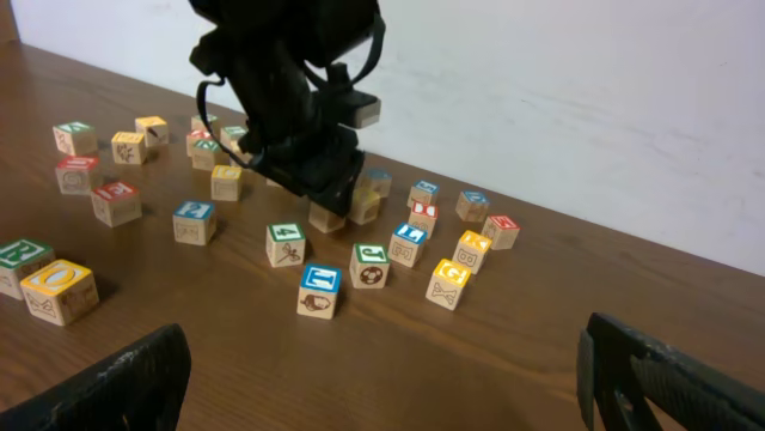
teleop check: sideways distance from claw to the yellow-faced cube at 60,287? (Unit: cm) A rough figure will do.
Left by 22 centimetres.
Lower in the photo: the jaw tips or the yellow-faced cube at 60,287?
The jaw tips.
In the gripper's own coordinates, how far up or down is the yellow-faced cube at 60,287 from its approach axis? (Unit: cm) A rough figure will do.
Down by 8 centimetres.
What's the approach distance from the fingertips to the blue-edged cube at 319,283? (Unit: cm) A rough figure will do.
About 19 centimetres.
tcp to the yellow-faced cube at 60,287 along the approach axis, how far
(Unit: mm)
About 144 millimetres.
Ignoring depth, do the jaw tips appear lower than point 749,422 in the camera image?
No.
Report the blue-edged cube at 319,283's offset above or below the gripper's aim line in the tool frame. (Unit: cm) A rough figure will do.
Down by 11 centimetres.
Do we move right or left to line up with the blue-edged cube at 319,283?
Left.
